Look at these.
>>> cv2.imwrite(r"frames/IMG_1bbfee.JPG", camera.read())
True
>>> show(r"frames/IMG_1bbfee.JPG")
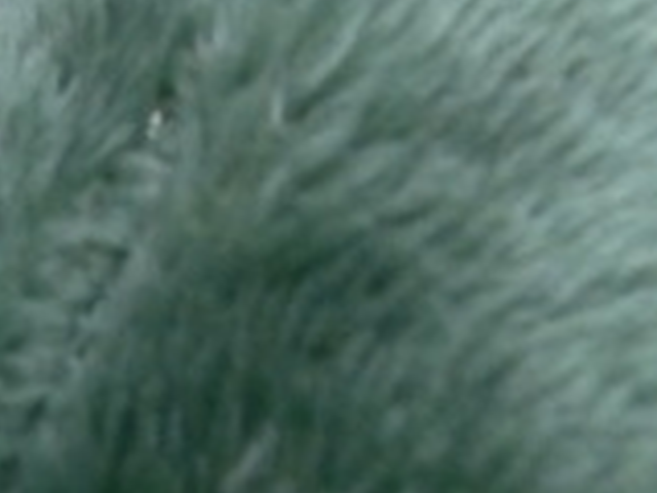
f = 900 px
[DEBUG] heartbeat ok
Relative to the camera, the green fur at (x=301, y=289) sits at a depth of 5 centimetres.
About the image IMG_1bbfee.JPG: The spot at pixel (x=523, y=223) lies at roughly 5 centimetres from the camera.
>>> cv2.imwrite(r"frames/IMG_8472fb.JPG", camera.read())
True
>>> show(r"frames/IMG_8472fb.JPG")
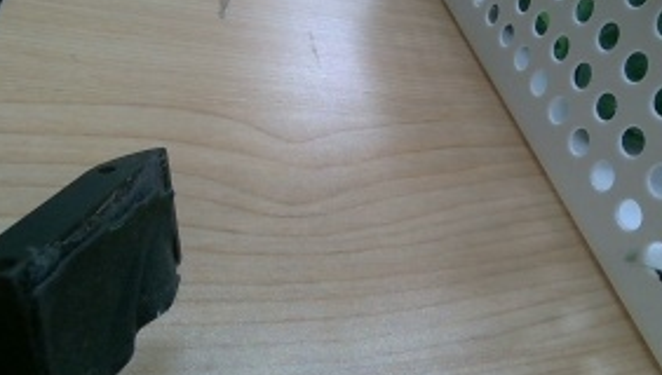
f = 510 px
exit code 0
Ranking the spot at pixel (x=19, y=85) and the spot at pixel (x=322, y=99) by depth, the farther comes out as the spot at pixel (x=322, y=99).
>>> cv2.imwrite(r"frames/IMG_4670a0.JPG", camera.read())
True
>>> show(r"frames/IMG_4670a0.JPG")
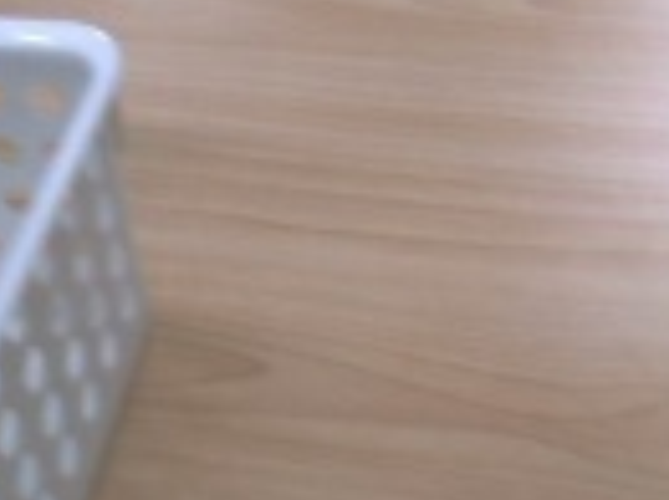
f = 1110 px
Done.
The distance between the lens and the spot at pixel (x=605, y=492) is 24 centimetres.
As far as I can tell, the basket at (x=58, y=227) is 21 centimetres from the camera.
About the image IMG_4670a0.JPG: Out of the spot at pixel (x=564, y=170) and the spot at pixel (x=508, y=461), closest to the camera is the spot at pixel (x=508, y=461).
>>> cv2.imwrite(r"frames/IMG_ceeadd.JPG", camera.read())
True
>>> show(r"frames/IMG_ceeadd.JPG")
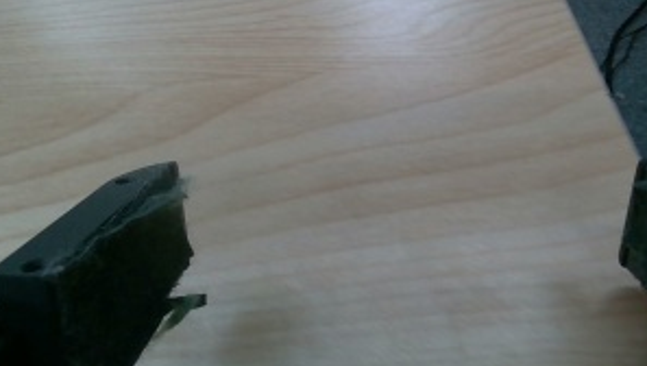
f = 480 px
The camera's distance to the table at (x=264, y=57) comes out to 16 centimetres.
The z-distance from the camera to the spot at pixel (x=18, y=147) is 15 centimetres.
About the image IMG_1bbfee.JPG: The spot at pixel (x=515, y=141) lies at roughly 5 centimetres from the camera.
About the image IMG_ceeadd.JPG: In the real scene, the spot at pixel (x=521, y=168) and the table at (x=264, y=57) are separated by 9 centimetres, point to point.
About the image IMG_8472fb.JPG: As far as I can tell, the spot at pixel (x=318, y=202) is 15 centimetres from the camera.
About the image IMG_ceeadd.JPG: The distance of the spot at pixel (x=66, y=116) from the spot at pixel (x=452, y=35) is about 13 centimetres.
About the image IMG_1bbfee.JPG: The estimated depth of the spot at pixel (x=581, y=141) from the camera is 6 centimetres.
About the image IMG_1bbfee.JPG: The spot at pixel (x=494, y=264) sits 5 centimetres from the camera.
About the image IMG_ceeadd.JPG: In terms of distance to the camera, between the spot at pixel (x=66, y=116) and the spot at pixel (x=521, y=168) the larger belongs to the spot at pixel (x=66, y=116).
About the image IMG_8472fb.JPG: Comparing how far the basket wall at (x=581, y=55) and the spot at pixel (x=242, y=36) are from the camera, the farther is the spot at pixel (x=242, y=36).
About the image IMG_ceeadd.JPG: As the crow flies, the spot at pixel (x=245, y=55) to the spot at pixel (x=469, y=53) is 7 centimetres.
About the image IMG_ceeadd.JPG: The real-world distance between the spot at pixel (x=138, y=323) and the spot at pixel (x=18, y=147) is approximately 10 centimetres.
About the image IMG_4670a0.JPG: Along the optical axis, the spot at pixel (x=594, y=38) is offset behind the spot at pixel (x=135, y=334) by 9 centimetres.
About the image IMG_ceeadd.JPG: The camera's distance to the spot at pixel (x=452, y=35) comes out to 15 centimetres.
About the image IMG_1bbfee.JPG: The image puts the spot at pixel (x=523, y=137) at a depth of 6 centimetres.
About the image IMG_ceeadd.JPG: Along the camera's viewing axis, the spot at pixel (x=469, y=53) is 15 centimetres out.
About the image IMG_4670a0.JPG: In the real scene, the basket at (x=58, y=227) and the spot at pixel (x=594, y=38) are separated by 20 centimetres, point to point.
